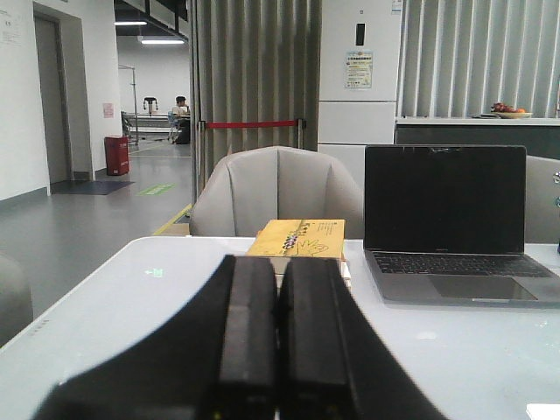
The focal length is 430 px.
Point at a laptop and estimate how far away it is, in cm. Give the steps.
Position in the image: (444, 206)
Endpoints: (365, 225), (523, 225)
Apparent size = 523 - 365 = 158 px
True size ≈ 29.4 cm
Depth = focal length · true size / apparent size = 430 · 29.4 / 158 = 80.0 cm
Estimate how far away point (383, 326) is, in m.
0.56
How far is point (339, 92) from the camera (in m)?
3.29
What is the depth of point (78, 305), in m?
0.61
